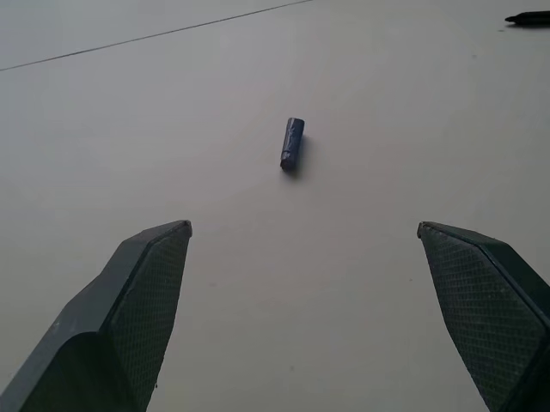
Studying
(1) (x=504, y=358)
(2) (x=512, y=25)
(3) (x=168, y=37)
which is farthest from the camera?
(2) (x=512, y=25)

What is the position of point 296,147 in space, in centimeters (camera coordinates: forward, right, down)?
(19.0, 1.1, -3.4)

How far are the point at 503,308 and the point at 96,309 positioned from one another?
0.251ft

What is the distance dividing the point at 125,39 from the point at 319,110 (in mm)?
148

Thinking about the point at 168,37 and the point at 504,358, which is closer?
the point at 504,358

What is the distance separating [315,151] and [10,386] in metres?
0.17

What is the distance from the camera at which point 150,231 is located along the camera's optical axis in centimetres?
8.6

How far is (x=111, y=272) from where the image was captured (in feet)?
0.22

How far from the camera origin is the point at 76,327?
0.185 ft

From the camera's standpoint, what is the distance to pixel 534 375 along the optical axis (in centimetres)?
5.8

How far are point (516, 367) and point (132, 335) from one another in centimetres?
7.2

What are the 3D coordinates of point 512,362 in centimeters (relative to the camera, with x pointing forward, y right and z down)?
(6.3, 4.5, 2.9)

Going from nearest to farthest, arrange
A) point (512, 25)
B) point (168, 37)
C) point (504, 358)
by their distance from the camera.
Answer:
point (504, 358)
point (168, 37)
point (512, 25)

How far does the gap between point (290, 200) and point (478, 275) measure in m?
0.11

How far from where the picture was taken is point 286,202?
17.6 centimetres

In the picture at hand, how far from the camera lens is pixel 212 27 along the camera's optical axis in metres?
0.26

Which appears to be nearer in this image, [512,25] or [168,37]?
[168,37]

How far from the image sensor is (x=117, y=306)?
60 millimetres

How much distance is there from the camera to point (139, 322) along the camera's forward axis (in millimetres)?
66

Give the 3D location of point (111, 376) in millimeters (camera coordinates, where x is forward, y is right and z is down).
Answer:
(59, -29, 30)

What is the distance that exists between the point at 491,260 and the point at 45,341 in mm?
86

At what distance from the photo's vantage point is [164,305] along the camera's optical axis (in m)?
0.08
